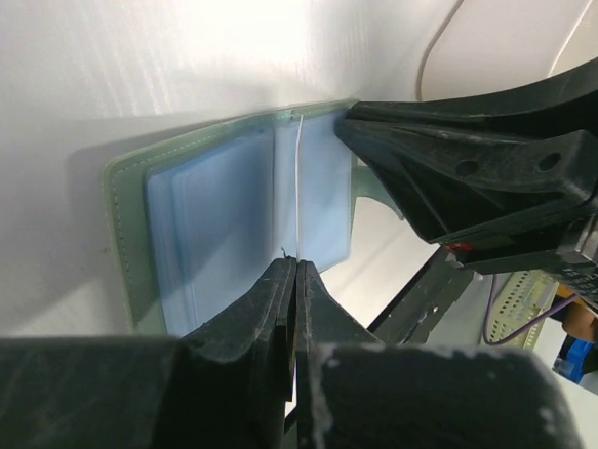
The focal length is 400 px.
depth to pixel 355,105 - 21.3 cm
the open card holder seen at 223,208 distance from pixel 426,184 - 9.7 cm
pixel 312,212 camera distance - 22.0 cm
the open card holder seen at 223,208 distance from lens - 16.9 cm
